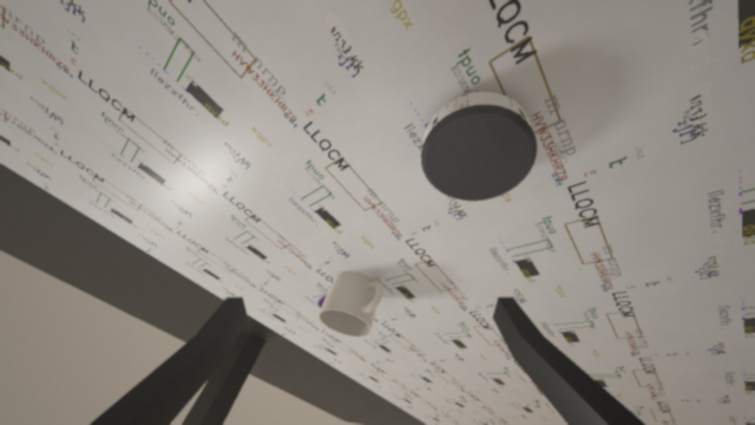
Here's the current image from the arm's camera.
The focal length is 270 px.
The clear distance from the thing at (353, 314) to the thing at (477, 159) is 7.3 inches.
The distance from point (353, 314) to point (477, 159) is 10.4 inches.
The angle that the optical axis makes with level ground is 45 deg.
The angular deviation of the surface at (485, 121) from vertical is 90 deg.
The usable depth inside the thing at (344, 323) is 2.5 inches.
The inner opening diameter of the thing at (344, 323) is 3.1 inches.
